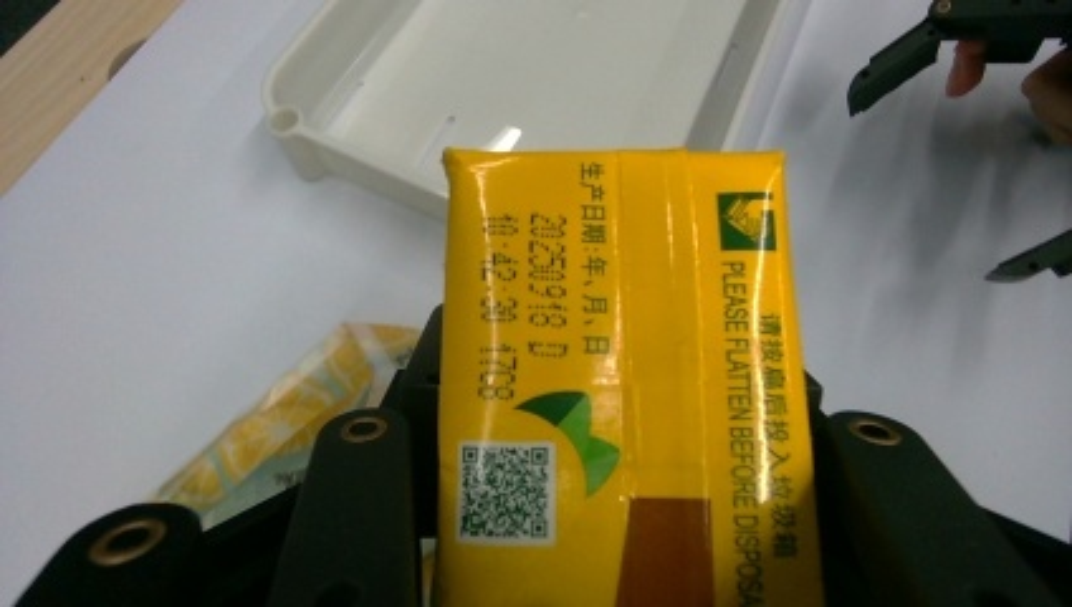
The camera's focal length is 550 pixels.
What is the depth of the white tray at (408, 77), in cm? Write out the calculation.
Real size ~ 25.1 cm
Edges: (266, 108), (764, 108)
Apparent size = 764 - 266 = 498 px
Distance = focal length * real size / apparent size = 550 * 25.1 / 498 = 27.7 cm
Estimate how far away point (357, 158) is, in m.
0.239
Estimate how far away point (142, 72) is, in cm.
30.2
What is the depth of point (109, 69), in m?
0.313
